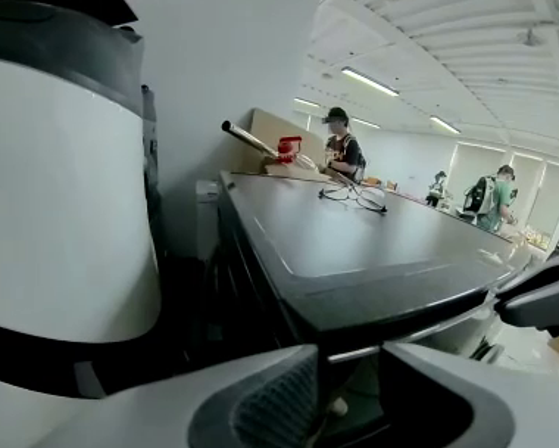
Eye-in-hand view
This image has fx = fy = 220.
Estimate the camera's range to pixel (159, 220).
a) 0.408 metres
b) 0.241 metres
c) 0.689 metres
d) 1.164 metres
d
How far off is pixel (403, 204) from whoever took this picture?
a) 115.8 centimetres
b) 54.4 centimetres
b
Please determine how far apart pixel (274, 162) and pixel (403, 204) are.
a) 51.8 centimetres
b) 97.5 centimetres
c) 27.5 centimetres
a
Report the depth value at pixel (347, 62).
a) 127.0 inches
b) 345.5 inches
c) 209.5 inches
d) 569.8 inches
a
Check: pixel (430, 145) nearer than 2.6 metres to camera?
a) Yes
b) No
b
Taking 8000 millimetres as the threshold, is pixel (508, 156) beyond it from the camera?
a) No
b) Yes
a
